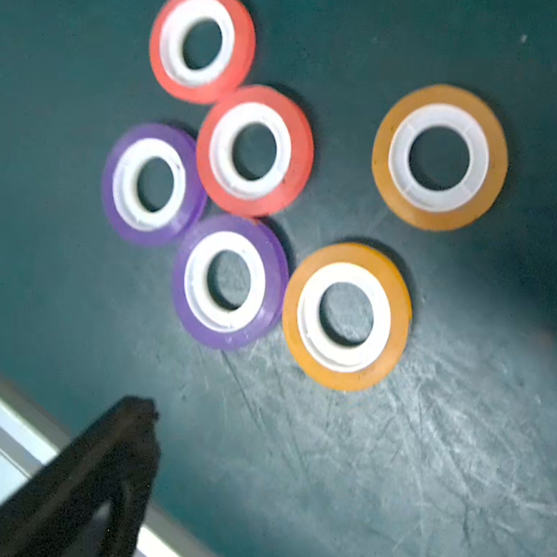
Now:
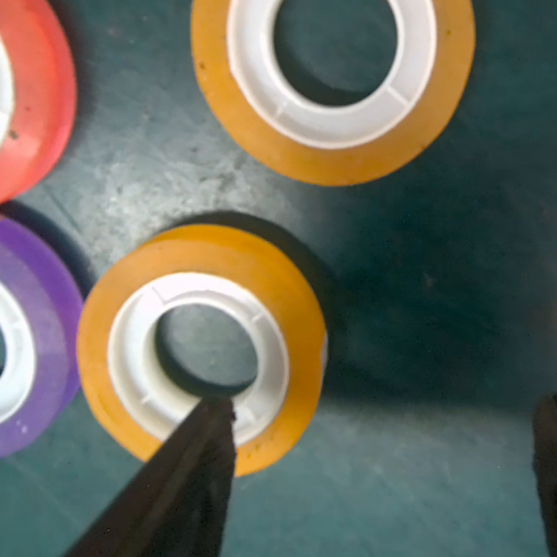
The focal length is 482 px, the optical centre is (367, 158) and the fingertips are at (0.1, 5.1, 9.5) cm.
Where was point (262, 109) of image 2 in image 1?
[399, 187]
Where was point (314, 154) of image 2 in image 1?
[421, 212]
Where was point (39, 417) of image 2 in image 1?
[255, 332]
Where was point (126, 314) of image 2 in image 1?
[311, 283]
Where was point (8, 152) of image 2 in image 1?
[277, 189]
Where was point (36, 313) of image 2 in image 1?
[270, 273]
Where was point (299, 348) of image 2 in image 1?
[396, 317]
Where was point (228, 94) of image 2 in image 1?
[385, 177]
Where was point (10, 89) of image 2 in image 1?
[287, 162]
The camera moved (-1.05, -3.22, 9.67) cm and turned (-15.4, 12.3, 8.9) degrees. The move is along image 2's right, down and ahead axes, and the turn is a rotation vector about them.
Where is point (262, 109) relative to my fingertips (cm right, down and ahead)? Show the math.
Match in image 1: (399, 187)
Lens distortion: small, but non-square pixels can throw off triangulation
Depth by eye ≈ 9.8 cm
Right of the camera = (x - centre x) · depth / focal length = (262 - 367) · 9.8 / 482 = -2.1 cm
Down from the camera = (y - centre y) · depth / focal length = (109 - 158) · 9.8 / 482 = -1.0 cm
Offset = (right, down, depth) - fingertips = (-2.1, -1.0, 9.8) - (0.1, 5.1, 9.5) = (-2.2, -6.1, 0.3) cm
Is that point where the fingertips would close? no
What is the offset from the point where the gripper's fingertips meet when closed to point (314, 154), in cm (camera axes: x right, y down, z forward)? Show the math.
Match in image 1: (421, 212)
Lens distortion: small, but non-square pixels can throw off triangulation
Depth by eye ≈ 9.9 cm
Right of the camera = (x - centre x) · depth / focal length = (314 - 367) · 9.9 / 482 = -1.1 cm
Down from the camera = (y - centre y) · depth / focal length = (154 - 158) · 9.9 / 482 = -0.1 cm
Offset = (right, down, depth) - fingertips = (-1.1, -0.1, 9.9) - (0.1, 5.1, 9.5) = (-1.2, -5.2, 0.4) cm
Is that point where the fingertips would close? no
